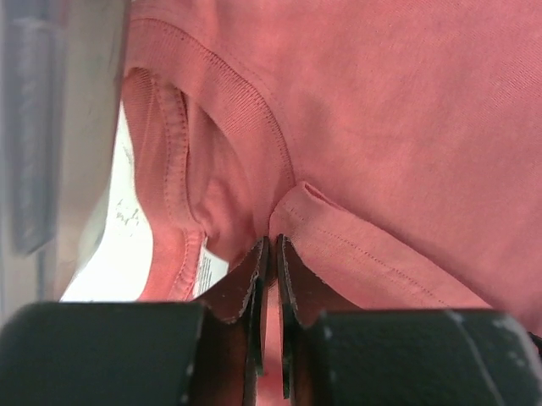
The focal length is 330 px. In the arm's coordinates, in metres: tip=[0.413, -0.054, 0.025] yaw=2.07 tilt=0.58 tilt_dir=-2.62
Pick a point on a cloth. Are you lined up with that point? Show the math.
Cloth: at (364, 130)
Going straight down, the gripper lands at: (272, 245)
Gap right in the picture ≈ 0.040 m
Gap up in the picture ≈ 0.050 m
Picture right, in the arm's axes = (cos(yaw), sin(yaw)) = (cos(2.07), sin(2.07)) = (-0.479, 0.878)
Picture up, in the arm's axes = (-sin(yaw), cos(yaw)) = (-0.878, -0.479)
Move = gap right × picture right + gap up × picture up = 0.040 × (-0.479, 0.878) + 0.050 × (-0.878, -0.479) = (-0.063, 0.011) m
Goal = tip + move = (0.413, -0.054) + (-0.063, 0.011) = (0.350, -0.043) m
Length of the move = √((-0.063)² + 0.011²) = 0.064 m
Lined up (within 0.02 m)? 0.064 ≥ 0.02, so no
